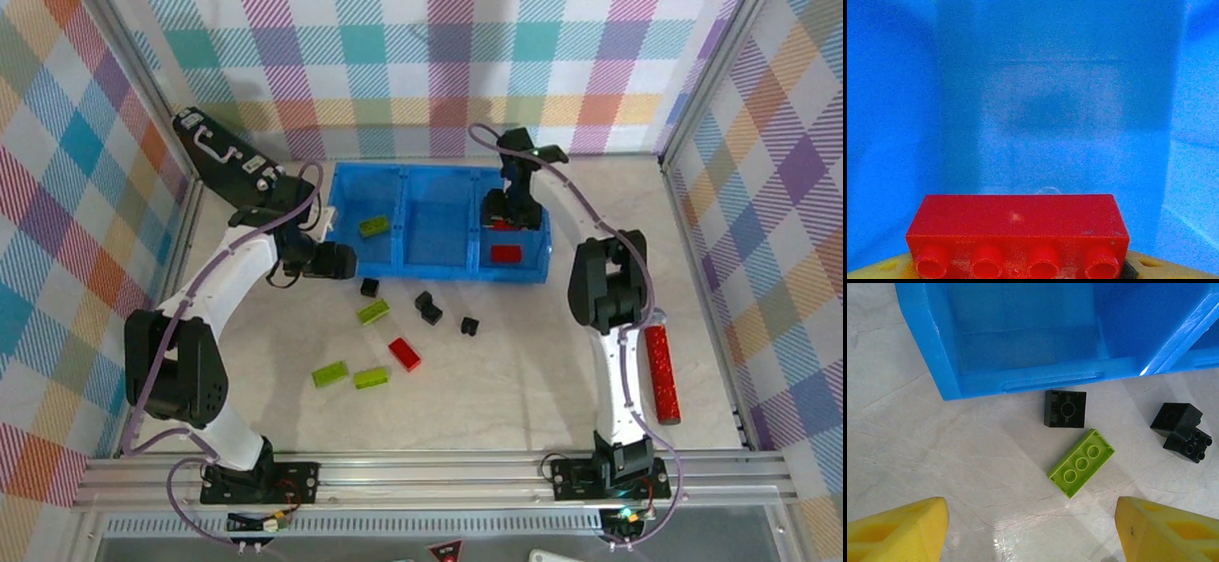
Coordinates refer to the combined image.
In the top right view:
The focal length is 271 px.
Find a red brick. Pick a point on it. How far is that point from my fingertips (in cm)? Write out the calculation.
Where the fingertips would meet: at (1019, 266), depth: about 9.3 cm
Red brick: at (1018, 233), depth: about 7.4 cm
Ahead = object depth - fingertip depth = 7.4 - 9.3 = -1.9 cm
Right of the fingertips: about -0.1 cm
Down from the fingertips: about -1.6 cm
Straight-line distance = sqrt(ahead^2 + right^2 + down^2) = sqrt((-1.9)^2 + (-0.1)^2 + (-1.6)^2) = 2.5 cm
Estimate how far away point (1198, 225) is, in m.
0.12
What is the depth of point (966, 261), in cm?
8.0
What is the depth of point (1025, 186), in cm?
15.6
